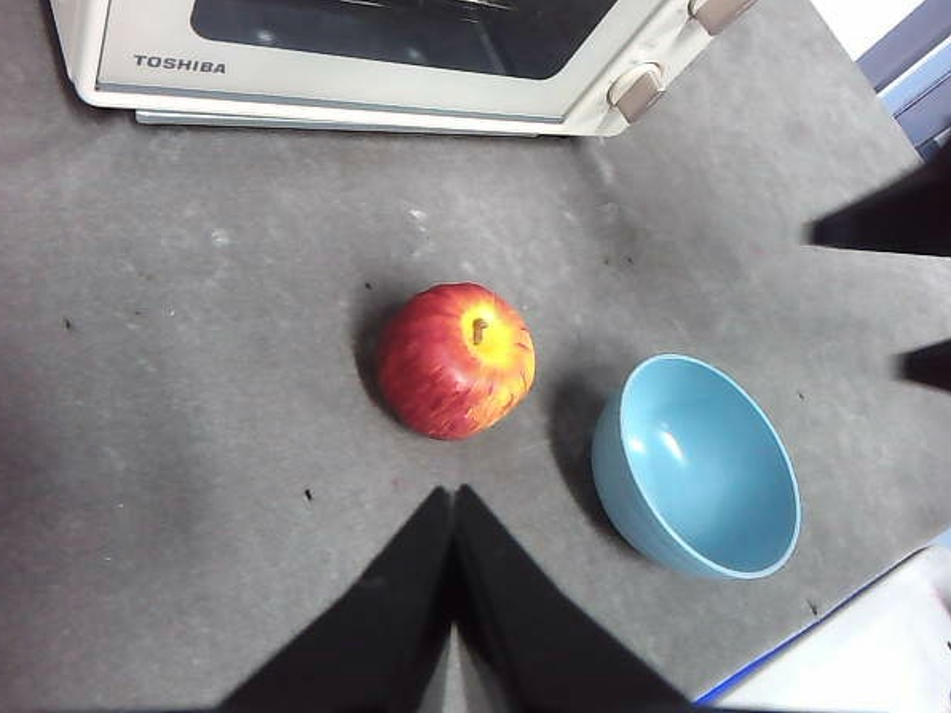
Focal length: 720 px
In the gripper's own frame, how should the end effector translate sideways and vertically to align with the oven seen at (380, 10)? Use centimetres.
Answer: left 3.6, then up 9.3
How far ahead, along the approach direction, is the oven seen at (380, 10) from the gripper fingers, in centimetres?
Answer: 27.9
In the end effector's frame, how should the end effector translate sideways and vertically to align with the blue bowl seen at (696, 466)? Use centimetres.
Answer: right 14.3, then down 15.5
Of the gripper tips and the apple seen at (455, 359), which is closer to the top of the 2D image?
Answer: the apple seen at (455, 359)
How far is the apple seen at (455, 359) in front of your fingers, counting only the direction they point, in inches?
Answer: 7.7
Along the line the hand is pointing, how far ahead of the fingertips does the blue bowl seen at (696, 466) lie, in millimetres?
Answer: 271
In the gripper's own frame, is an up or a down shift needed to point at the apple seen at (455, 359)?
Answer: down
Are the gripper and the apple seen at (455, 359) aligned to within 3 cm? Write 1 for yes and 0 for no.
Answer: 0
